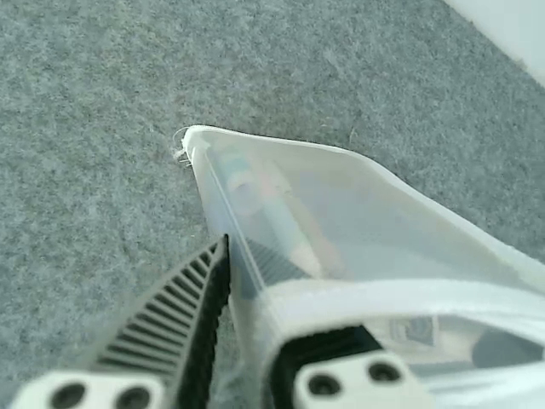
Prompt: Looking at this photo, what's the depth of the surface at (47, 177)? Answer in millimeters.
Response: 233 mm

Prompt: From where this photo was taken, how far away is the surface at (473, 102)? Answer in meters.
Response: 0.343 m

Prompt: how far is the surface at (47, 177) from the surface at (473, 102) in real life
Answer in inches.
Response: 13.5 in

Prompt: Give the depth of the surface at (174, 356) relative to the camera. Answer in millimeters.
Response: 83 mm

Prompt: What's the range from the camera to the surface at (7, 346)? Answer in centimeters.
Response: 21.7 cm

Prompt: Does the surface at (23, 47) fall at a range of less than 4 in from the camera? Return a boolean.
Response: false

